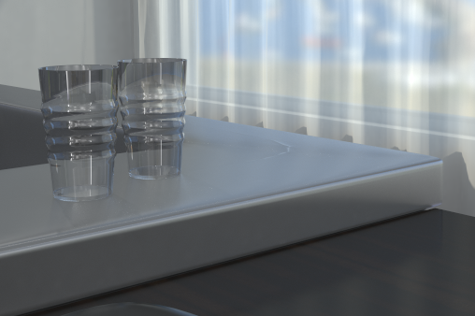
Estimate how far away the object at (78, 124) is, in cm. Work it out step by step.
Edges: (78, 65), (81, 200)
Real size ~ 12.5 cm
Size in pixels = sqrt((81 - 78)**2 + (200 - 65)**2) = 135 px
Focal length ~ 830 px
Distance from the camera = focal length * real size / size in pixels = 830 * 12.5 / 135 = 76.9 cm
